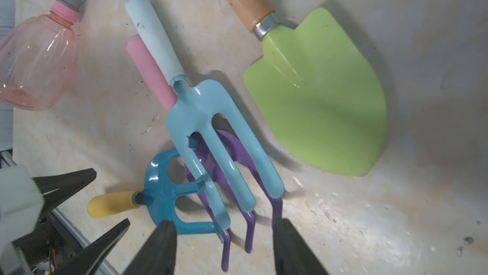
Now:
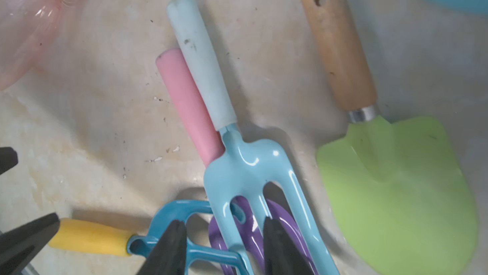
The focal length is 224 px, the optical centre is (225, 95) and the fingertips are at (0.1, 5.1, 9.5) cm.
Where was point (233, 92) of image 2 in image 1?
[183, 54]
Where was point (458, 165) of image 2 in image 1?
[353, 43]
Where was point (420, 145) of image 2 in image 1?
[317, 37]
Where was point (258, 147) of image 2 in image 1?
[201, 88]
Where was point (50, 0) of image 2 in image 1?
[66, 35]
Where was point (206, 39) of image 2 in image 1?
[154, 18]
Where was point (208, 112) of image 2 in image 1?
[161, 72]
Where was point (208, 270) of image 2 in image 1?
[194, 209]
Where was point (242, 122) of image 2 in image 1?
[192, 75]
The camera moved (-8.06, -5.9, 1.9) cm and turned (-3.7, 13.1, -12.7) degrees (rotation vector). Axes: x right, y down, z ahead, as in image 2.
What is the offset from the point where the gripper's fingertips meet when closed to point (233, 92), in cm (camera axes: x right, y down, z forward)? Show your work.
Match in image 1: (183, 54)
Lens distortion: small
Without the rotation = (183, 54) rotated by (3.7, -13.1, 12.7) degrees = (139, 21)
Disparity in x = 139 - 233 = -94 px
Pixels from centre = 139 - 225 = -86 px
Depth = (focal length * move right - pixels from centre * move ahead) / disparity = (224 * (-8.06) - (-86) * 1.9) / (-94) = (-1805.44 - (-163.4)) / (-94) = -1642.04 / (-94) = 17.5 cm
Right of the camera = (x - centre x) * depth / focal length = (233 - 225) * 17.5 / 224 = 0.6 cm
Down from the camera = (y - centre y) * depth / focal length = (92 - 95) * 17.5 / 224 = -0.2 cm
Offset = (right, down, depth) - fingertips = (0.6, -0.2, 17.5) - (0.1, 5.1, 9.5) = (0.5, -5.3, 8.0) cm
Between the fingers? no
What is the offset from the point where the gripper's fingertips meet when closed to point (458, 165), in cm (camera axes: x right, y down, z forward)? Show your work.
Match in image 1: (353, 43)
Lens distortion: small
Without the rotation = (353, 43) rotated by (3.7, -13.1, 12.7) degrees = (302, 55)
Disparity in x = 302 - 458 = -156 px
Pixels from centre = 302 - 225 = 77 px
Depth = (focal length * move right - pixels from centre * move ahead) / disparity = (224 * (-8.06) - 77 * 1.9) / (-156) = (-1805.44 - 146.3) / (-156) = -1951.74 / (-156) = 12.5 cm
Right of the camera ≈ 13.1 cm
Down from the camera ≈ 3.7 cm
Offset = (right, down, depth) - fingertips = (13.1, 3.7, 12.5) - (0.1, 5.1, 9.5) = (13.0, -1.4, 3.0) cm
Between the fingers? no
